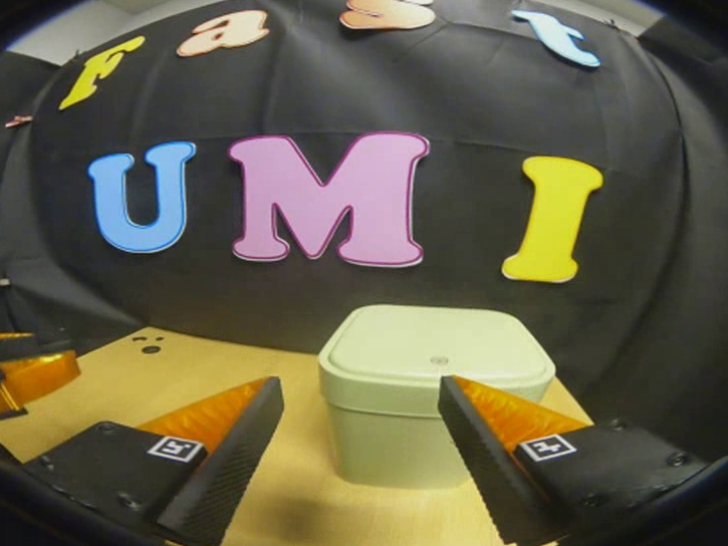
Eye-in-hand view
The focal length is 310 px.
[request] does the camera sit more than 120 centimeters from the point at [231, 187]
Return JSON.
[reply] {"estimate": false}
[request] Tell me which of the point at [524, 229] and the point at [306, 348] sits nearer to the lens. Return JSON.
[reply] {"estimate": "point at [524, 229]"}
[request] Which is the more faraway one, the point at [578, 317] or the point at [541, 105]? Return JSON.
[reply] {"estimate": "point at [578, 317]"}
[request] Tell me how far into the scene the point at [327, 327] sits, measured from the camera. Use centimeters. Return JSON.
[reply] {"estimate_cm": 64.9}
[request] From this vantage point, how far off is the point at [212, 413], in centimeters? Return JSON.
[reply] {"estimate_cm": 9.8}
